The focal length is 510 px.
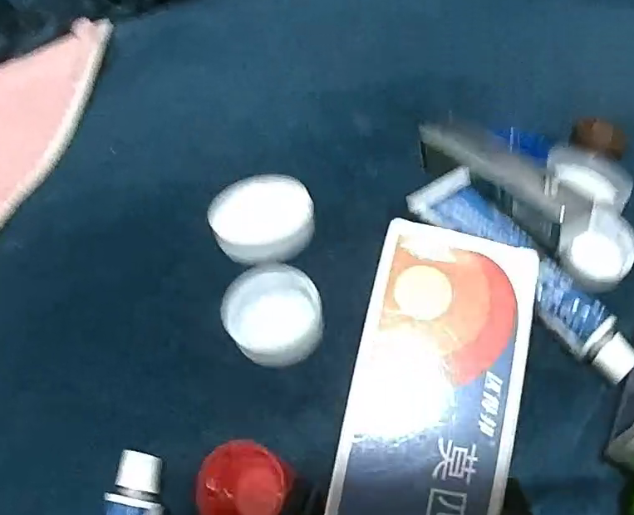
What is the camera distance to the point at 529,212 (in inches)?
6.80

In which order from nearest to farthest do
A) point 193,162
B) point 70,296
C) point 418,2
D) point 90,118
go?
point 70,296 → point 193,162 → point 90,118 → point 418,2

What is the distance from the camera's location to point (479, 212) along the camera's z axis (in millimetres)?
178

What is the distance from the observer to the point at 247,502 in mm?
128

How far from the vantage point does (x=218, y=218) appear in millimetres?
188

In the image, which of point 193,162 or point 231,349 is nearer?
point 231,349

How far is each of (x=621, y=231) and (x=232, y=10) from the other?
280 mm

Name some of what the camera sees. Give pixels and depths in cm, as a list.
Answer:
- blue cushion (248, 85): 25.8 cm
- red cap (244, 488): 13.0 cm
- long blue ointment box (427, 468): 10.0 cm

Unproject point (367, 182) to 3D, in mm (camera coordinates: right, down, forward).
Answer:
(20, -31, 205)

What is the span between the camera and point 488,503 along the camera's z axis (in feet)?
0.309

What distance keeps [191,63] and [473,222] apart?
0.649 feet

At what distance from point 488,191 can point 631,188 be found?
0.242ft

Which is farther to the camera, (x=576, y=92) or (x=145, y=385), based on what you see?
(x=576, y=92)

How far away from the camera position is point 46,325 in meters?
0.180

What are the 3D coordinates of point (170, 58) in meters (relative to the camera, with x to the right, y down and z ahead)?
(-0.092, -0.124, 0.291)

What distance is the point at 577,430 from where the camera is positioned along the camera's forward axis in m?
0.134

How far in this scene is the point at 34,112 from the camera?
0.282m

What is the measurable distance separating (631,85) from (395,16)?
0.146 meters
